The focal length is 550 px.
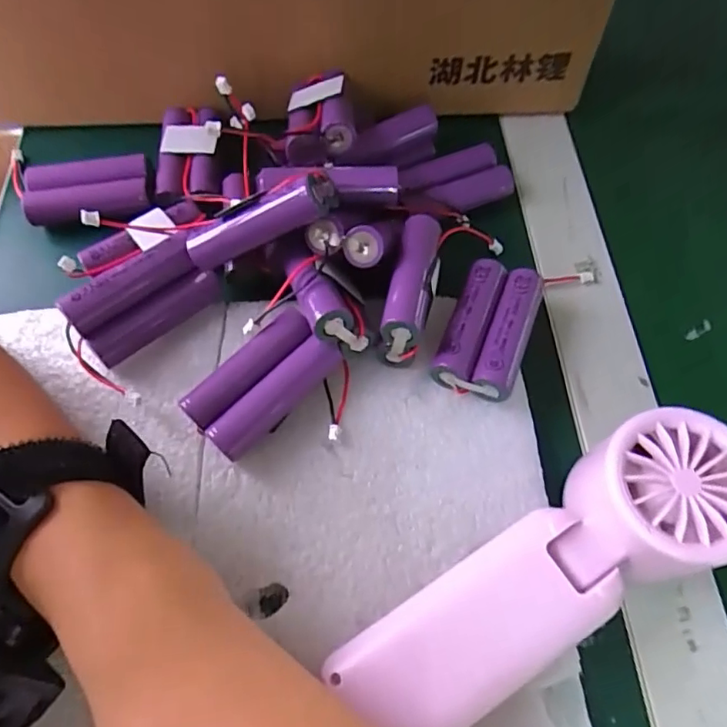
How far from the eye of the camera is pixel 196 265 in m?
0.26

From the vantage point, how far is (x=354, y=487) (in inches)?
9.28

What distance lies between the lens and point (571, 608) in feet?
0.62

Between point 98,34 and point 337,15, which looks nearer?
point 337,15

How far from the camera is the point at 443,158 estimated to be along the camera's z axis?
312 millimetres

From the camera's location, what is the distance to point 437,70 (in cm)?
32.1

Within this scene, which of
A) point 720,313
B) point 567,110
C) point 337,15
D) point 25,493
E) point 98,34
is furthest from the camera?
point 720,313

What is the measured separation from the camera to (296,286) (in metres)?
0.24

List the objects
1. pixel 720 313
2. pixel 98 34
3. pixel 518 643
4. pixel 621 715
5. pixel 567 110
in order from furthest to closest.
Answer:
pixel 720 313
pixel 567 110
pixel 98 34
pixel 621 715
pixel 518 643

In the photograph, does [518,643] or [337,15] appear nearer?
[518,643]

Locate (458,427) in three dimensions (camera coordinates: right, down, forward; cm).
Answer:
(4.2, 2.9, 24.8)

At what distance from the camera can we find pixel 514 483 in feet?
0.77

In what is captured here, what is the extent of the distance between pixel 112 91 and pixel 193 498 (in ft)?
0.94

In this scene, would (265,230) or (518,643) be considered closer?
(518,643)

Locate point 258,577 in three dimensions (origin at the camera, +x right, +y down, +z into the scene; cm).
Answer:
(-4.2, 8.5, 22.1)

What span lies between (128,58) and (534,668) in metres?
0.35

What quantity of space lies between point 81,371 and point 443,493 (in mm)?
174

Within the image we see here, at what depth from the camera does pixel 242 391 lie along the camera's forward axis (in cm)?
23.8

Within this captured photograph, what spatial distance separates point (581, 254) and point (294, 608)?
0.23m

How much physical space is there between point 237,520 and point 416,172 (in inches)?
8.09

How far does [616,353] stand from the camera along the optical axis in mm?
286

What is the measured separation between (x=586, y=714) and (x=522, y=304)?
0.536 feet

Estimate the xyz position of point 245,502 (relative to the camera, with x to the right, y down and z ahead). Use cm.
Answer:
(-5.0, 5.8, 23.2)
